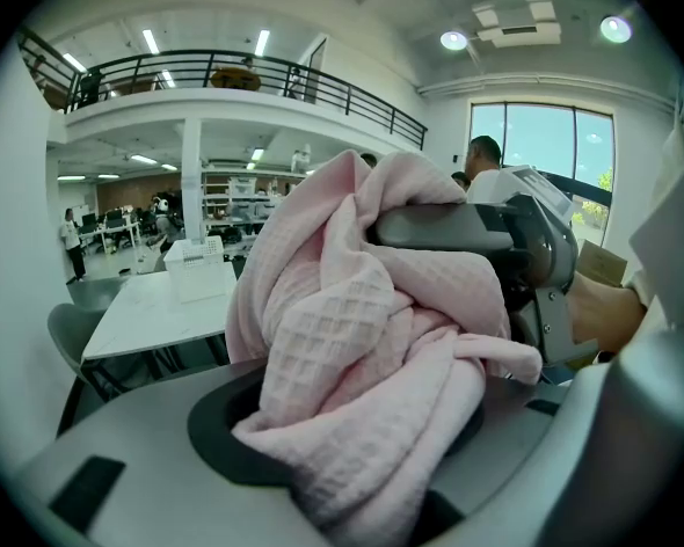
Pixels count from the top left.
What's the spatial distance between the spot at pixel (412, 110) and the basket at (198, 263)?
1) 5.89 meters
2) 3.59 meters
1
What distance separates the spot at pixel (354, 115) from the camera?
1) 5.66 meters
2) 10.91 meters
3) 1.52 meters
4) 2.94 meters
4
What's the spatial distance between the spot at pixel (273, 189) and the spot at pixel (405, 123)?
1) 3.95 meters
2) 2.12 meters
1
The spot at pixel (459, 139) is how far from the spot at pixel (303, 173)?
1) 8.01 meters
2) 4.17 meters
2
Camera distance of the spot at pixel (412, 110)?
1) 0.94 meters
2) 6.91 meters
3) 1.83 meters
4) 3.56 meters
4
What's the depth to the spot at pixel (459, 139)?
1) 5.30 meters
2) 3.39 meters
2
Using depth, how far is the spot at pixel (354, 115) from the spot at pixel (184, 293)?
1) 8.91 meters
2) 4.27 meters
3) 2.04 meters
2
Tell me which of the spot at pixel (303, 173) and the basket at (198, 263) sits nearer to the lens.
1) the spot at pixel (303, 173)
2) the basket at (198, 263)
2
